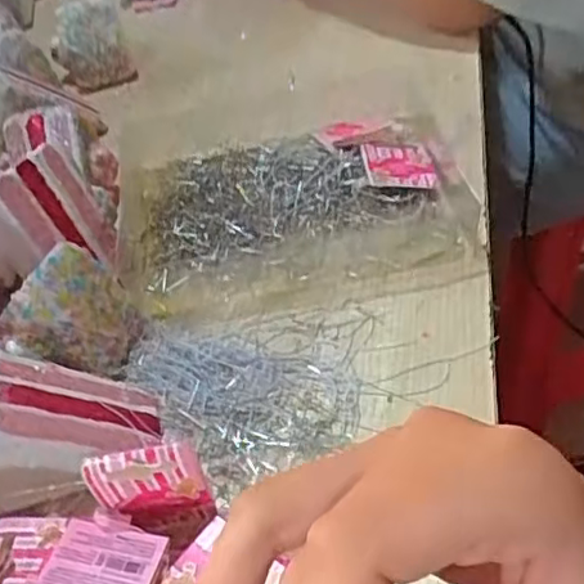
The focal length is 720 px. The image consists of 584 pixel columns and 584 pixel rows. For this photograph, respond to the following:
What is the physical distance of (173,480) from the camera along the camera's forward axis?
0.972ft

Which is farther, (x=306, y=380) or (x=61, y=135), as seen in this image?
(x=61, y=135)

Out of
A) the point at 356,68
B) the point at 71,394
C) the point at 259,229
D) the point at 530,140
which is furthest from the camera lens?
the point at 530,140

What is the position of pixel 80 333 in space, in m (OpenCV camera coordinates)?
(-0.108, 0.021, 0.371)

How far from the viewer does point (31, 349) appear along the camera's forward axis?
375 millimetres

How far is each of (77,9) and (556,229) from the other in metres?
0.556

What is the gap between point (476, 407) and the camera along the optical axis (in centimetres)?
35.4

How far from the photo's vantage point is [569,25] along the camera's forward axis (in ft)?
1.940

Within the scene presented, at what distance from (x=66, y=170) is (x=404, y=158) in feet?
0.698

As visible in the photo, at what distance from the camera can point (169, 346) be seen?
40.0 cm

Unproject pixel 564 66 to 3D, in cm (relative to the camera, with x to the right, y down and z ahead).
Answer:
(23.9, -19.8, 64.0)

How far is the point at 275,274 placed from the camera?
0.436m

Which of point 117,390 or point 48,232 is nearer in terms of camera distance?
point 117,390

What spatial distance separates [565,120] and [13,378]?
577 mm

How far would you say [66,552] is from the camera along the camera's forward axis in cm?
29.0

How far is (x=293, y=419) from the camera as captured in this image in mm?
357

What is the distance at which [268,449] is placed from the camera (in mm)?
347

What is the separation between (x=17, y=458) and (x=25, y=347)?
0.075 metres

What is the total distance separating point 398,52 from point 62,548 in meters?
0.456

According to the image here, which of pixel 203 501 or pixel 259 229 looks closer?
pixel 203 501

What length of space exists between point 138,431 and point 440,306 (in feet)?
0.579

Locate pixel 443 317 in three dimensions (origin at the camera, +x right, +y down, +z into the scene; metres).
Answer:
(0.083, 0.014, 0.395)

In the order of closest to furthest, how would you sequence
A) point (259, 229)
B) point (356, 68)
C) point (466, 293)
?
point (466, 293)
point (259, 229)
point (356, 68)
